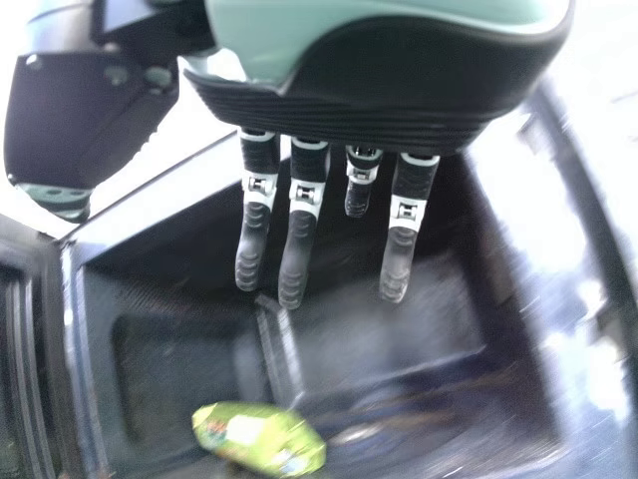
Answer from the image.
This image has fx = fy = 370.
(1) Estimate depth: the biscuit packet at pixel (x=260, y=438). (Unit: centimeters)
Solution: 25.0 centimeters
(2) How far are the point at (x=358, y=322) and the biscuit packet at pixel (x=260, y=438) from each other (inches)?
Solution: 9.3 inches
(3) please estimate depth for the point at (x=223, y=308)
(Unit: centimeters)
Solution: 43.6 centimeters
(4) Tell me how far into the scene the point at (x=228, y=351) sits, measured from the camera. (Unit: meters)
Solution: 0.423 meters
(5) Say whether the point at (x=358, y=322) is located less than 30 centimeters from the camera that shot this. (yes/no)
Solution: No
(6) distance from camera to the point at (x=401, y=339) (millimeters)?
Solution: 447 millimeters
